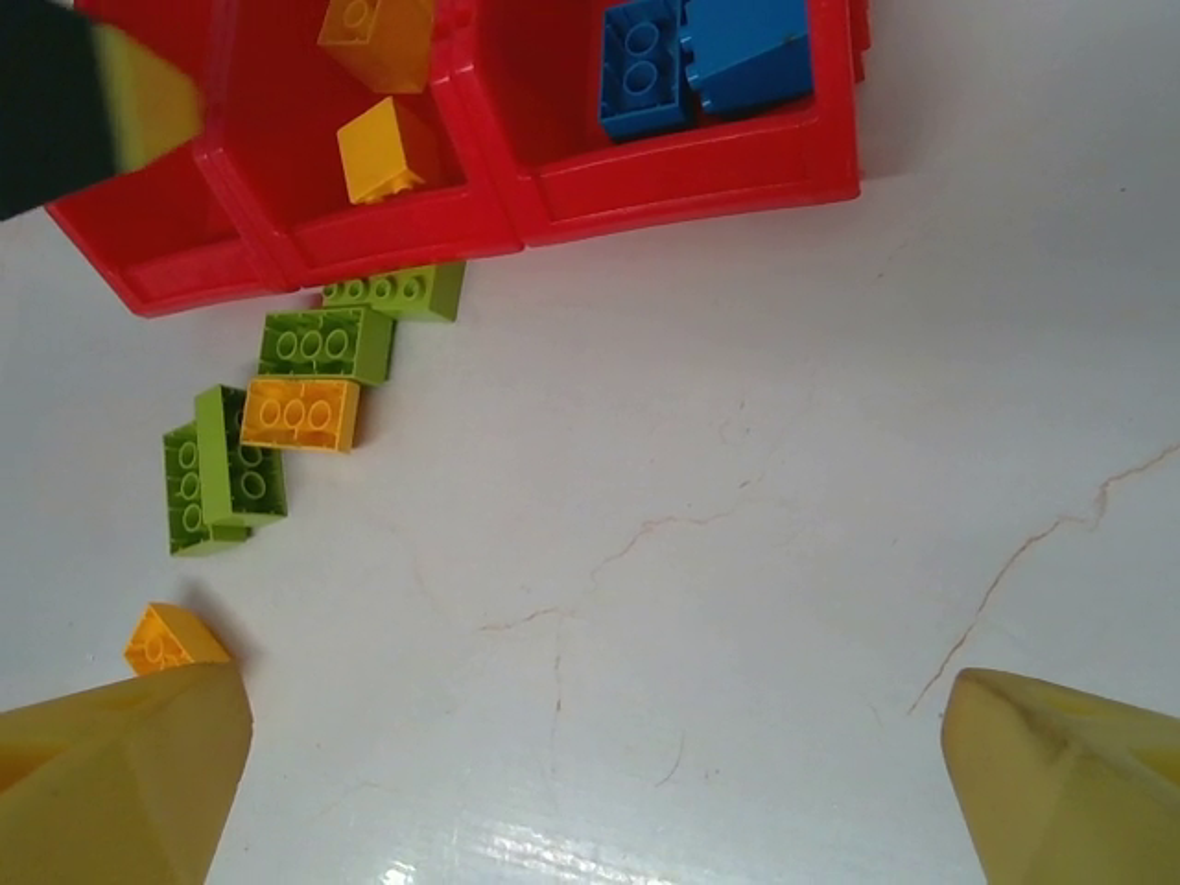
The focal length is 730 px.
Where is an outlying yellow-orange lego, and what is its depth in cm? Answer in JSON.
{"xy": [176, 640], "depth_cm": 33.7}
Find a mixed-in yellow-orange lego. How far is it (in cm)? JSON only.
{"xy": [301, 413], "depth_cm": 32.9}
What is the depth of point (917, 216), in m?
0.238
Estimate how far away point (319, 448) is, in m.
0.315
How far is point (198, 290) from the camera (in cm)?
35.3
